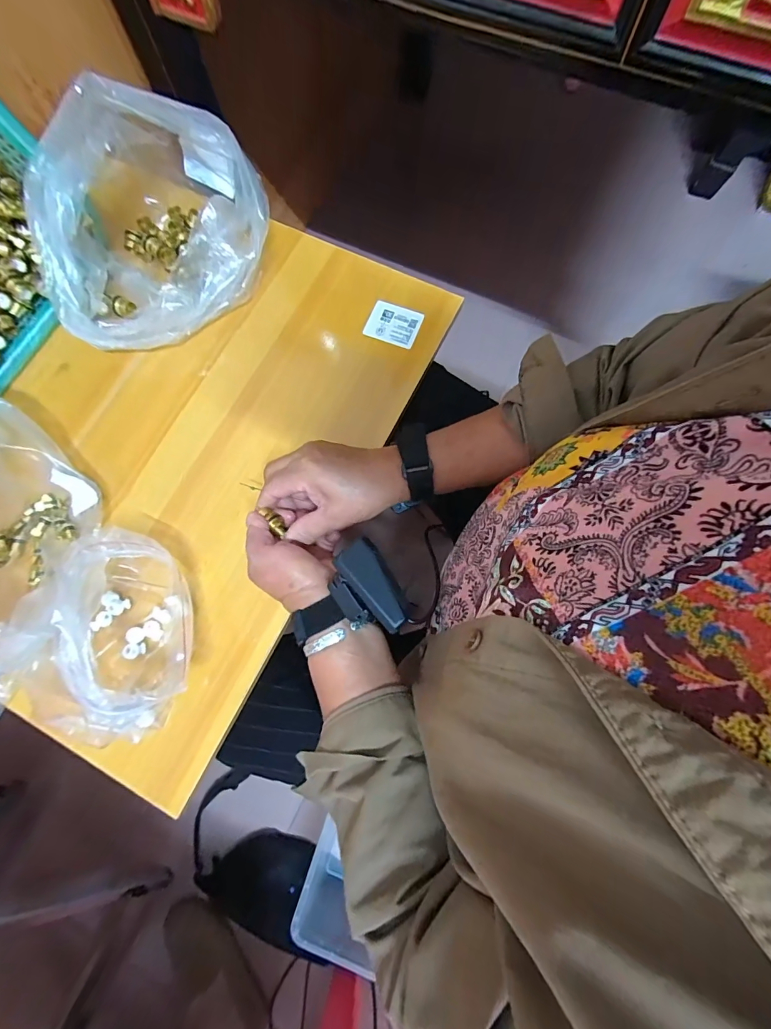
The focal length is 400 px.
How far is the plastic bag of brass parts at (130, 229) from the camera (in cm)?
42.4
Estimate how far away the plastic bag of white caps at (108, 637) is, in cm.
34.3
